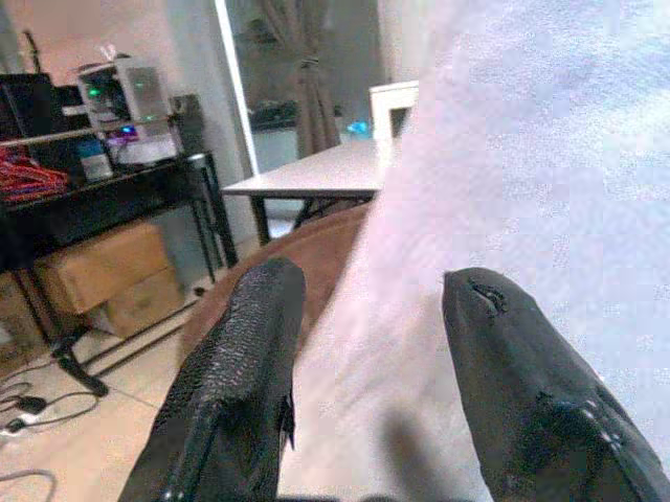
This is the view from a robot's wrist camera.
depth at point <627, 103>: 11.5 cm
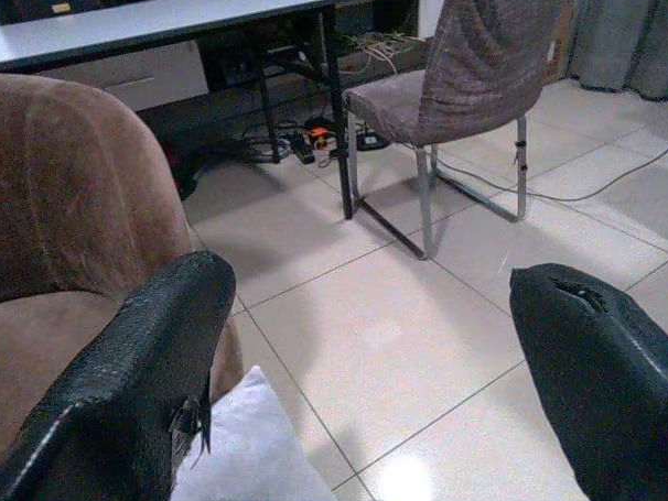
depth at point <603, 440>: 7.1 cm
